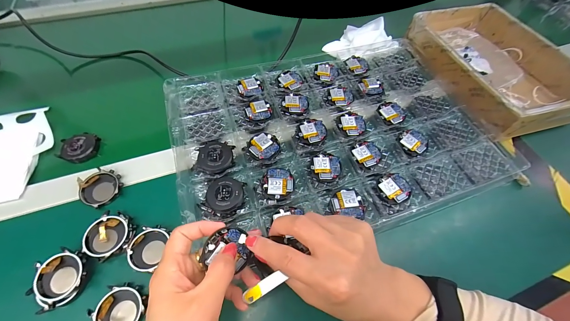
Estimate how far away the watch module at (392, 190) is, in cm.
30.8
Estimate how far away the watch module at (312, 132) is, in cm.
34.9
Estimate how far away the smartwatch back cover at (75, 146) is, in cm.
34.3
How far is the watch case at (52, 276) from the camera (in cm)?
24.9
